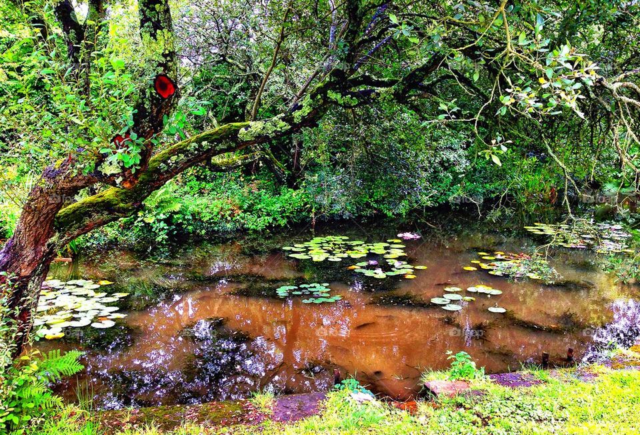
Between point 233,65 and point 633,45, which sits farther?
point 233,65

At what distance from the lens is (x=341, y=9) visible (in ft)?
12.3

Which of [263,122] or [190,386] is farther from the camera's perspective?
[190,386]

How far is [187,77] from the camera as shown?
17.5 ft

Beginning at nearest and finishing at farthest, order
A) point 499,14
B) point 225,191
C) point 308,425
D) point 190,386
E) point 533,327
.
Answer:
point 499,14, point 308,425, point 190,386, point 533,327, point 225,191

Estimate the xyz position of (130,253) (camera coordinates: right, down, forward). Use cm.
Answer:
(-399, 76, 801)

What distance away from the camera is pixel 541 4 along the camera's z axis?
2.45 m

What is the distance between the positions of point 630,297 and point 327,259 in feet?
16.8

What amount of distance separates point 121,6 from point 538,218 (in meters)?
12.1

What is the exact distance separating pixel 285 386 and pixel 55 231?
8.50 feet

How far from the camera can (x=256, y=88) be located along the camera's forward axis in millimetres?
8609

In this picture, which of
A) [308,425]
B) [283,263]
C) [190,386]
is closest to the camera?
[308,425]

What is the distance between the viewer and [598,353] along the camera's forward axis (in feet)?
14.8

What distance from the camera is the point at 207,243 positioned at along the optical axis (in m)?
9.02

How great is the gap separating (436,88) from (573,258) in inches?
243

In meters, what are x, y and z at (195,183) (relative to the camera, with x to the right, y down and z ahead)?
(-3.58, -0.96, 10.89)

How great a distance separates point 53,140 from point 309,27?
9.09 ft

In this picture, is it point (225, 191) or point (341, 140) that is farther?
point (225, 191)

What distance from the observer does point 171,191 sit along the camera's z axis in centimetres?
966

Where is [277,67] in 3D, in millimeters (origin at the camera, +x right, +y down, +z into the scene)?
(-615, -2174, 5527)

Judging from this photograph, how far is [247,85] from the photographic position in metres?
9.48

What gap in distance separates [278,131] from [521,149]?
7.10ft

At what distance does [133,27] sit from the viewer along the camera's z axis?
4129mm
